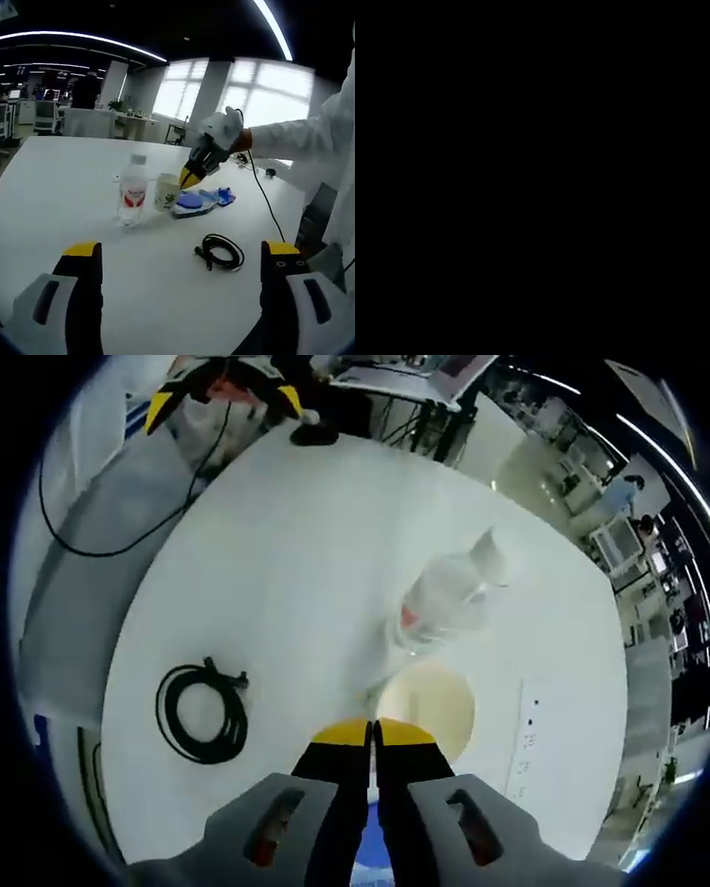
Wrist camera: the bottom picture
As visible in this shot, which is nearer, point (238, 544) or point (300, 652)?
point (300, 652)

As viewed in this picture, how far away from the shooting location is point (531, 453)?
3021mm

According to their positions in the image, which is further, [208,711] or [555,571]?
[555,571]

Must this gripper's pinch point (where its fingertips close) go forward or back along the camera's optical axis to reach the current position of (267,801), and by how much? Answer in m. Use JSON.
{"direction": "back", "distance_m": 0.083}

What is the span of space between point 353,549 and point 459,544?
176 millimetres

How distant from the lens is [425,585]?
0.535 feet

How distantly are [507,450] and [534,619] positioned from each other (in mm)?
1797

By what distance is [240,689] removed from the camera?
206 mm

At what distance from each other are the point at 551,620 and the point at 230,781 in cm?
54.3

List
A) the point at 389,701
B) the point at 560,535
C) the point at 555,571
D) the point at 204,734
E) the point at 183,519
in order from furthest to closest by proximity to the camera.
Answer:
the point at 560,535
the point at 555,571
the point at 183,519
the point at 204,734
the point at 389,701

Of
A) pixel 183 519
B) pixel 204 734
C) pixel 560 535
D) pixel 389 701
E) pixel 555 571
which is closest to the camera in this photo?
pixel 389 701

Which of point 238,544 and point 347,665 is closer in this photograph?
point 347,665

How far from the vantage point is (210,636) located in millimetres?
218

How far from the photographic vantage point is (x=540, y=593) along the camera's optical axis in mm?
360

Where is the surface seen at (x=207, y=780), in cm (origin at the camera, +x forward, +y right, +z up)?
(15.6, -17.3, -18.0)

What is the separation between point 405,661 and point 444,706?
0.445 ft

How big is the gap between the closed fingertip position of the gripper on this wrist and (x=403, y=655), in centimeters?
13.4

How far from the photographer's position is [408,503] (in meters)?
0.36

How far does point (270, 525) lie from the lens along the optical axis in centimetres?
28.7

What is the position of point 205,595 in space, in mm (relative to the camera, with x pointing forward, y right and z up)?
(233, -195, 22)

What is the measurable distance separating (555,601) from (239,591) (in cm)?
54.1

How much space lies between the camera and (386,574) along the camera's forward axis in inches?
11.59

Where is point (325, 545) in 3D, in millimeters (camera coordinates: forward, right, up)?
(292, -55, 86)

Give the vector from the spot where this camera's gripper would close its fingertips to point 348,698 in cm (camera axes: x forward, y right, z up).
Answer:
(10.1, -3.1, -3.3)

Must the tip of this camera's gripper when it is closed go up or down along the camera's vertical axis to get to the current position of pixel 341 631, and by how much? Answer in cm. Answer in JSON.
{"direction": "up", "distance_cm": 3.5}

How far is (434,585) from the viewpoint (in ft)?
0.51

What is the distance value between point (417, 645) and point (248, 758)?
8.07 inches
